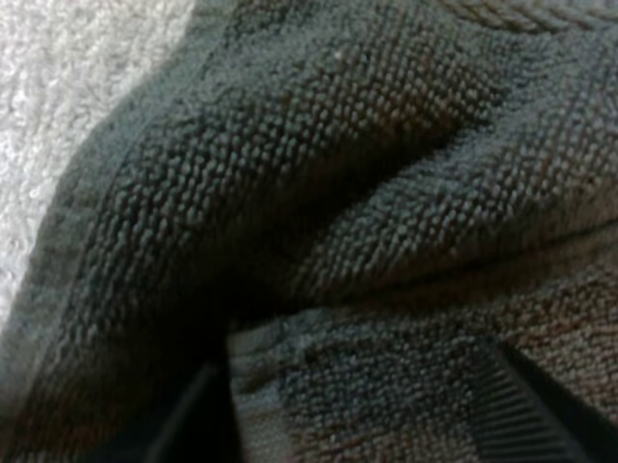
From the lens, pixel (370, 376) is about 11.2 cm away.
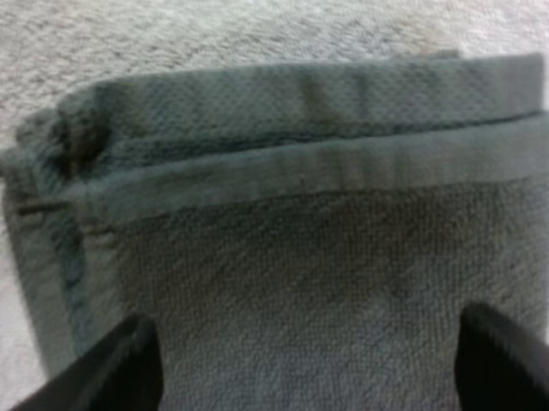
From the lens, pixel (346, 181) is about 15.5 cm away.
